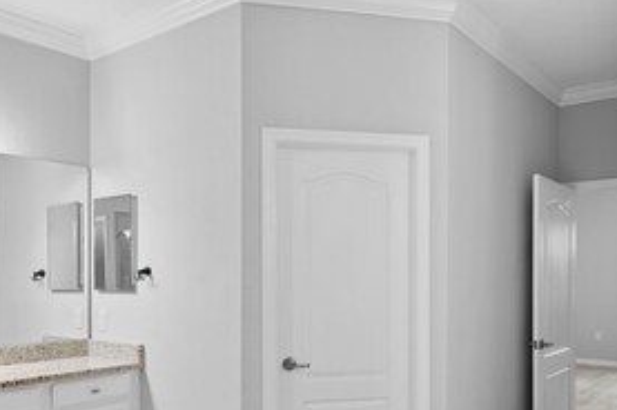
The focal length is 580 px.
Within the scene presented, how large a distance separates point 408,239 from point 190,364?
1306 millimetres

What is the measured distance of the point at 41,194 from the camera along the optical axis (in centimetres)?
372

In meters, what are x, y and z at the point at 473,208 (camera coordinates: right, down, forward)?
(0.95, 0.02, 3.16)

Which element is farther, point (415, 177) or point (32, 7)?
point (32, 7)

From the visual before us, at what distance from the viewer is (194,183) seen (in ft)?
10.4

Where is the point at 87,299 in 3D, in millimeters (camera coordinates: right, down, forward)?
(-1247, 586, 3704)

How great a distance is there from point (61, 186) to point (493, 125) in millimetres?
2570

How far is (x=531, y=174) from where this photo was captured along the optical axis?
3.79m

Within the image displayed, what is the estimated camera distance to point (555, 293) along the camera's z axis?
3.69m

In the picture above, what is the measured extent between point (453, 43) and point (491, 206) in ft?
3.08

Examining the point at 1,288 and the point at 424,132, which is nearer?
the point at 424,132

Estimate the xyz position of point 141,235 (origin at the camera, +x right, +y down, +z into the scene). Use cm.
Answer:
(-87, 19, 345)

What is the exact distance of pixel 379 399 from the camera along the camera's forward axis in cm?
292

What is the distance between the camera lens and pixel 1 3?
11.5 ft

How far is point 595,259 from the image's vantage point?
26.5 ft

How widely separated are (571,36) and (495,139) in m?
0.77

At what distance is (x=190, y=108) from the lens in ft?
10.6

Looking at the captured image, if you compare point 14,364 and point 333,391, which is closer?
point 333,391

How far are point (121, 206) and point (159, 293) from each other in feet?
1.90

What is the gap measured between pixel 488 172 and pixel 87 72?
2.50 metres

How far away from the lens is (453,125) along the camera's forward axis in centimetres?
303
